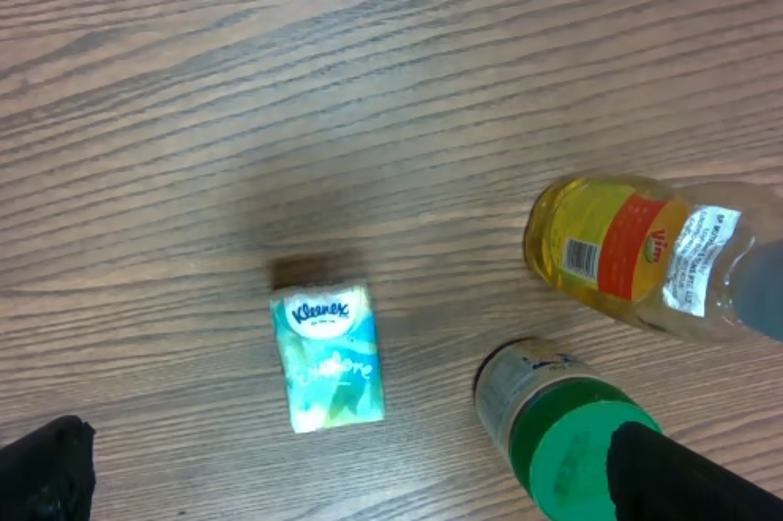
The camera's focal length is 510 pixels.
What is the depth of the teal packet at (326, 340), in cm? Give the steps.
Real span ≈ 7.6 cm
Endpoints: (318, 286), (340, 425)
Apparent span = sqrt((340 - 318)^2 + (425 - 286)^2) = 141 px
Distance = focal length * real span / apparent span = 510 * 7.6 / 141 = 27.5 cm
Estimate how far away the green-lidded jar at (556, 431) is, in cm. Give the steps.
Real span ≈ 6.0 cm
Endpoints: (519, 482), (597, 378)
Apparent span = sqrt((597 - 519)^2 + (482 - 378)^2) = 130 px
Distance = focal length * real span / apparent span = 510 * 6.0 / 130 = 23.5 cm
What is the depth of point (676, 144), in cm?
29.2
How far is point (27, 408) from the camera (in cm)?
28.2
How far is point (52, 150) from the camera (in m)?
0.260
